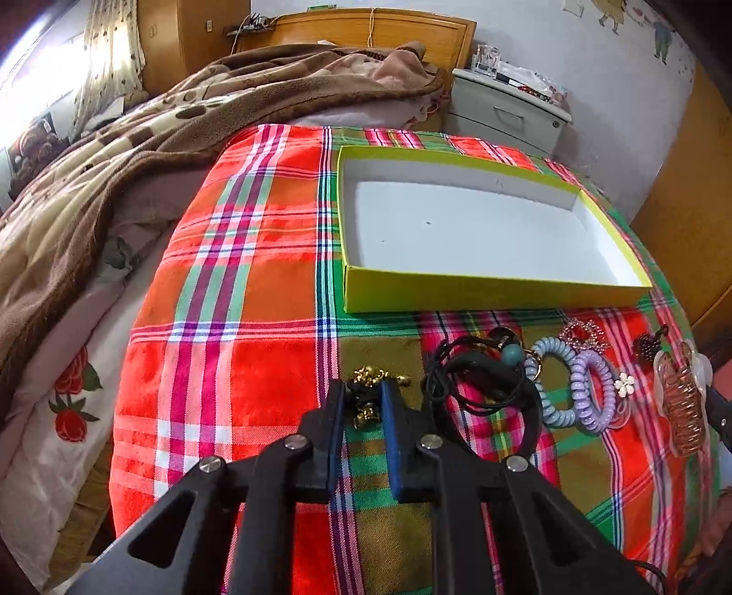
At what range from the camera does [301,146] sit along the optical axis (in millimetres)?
252

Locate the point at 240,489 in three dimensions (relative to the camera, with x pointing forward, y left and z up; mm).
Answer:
(62, 34, -49)

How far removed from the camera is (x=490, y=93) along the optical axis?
1.952 ft

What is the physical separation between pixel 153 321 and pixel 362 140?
0.277 meters

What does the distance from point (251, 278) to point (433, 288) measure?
0.104 m

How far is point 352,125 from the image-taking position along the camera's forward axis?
1.491 ft

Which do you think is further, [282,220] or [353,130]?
[353,130]

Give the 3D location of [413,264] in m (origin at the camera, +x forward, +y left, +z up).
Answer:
(0.171, -0.032, 0.031)

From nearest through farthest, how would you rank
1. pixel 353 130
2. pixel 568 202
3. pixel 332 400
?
pixel 332 400 → pixel 568 202 → pixel 353 130

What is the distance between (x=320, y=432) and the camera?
0.279 feet

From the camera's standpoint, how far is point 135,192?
9.67 inches

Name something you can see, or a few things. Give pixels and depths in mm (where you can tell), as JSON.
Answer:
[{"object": "black cord necklace", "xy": [481, 380]}, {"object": "blue coil band", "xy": [555, 380]}, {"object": "brown blanket", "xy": [137, 151]}, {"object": "purple coil band", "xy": [594, 389]}, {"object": "empty yellow-green box", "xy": [457, 293], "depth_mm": 139}]

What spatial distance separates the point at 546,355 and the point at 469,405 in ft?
0.225

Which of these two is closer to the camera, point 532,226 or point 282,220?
point 282,220

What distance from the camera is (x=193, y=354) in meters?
0.126

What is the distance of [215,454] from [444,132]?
1.017 m

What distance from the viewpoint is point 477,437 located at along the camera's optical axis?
0.384 feet

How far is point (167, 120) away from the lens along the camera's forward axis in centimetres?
44.0
